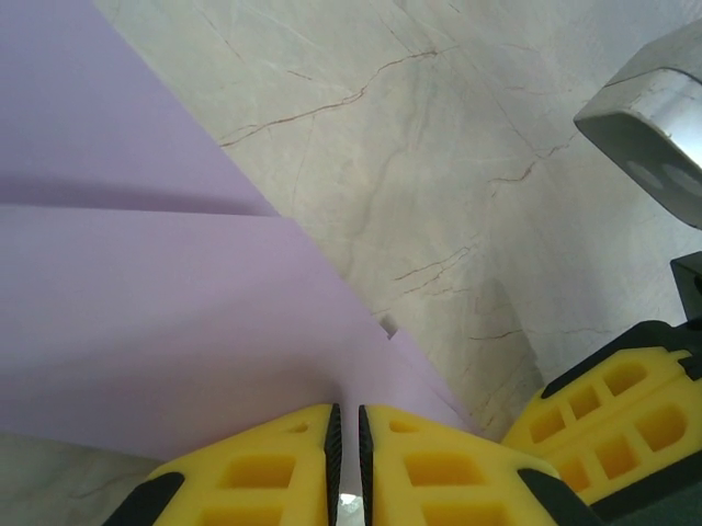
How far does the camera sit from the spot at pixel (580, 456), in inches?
3.9 in.

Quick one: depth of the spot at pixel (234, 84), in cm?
That's 9.7 cm.

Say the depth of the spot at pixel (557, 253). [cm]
Maybe 15.8 cm.

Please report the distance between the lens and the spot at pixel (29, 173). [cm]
About 7.3 cm.

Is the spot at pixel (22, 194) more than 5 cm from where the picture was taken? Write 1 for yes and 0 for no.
1

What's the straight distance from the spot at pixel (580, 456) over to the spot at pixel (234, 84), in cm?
11.6 cm

